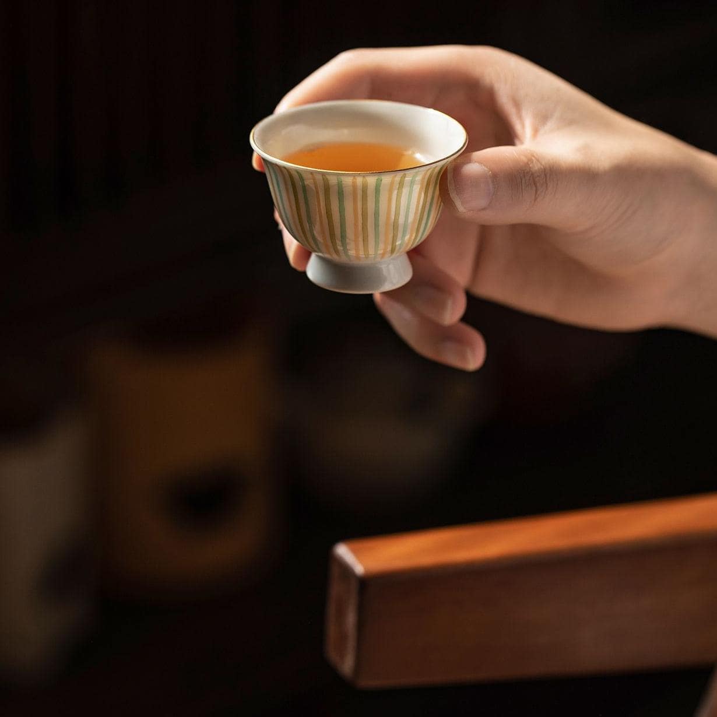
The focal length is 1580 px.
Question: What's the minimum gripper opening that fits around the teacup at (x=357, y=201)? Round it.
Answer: 6 centimetres

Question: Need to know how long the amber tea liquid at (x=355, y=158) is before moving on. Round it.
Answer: 4 centimetres

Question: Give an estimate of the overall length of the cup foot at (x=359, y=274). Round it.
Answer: 3 centimetres

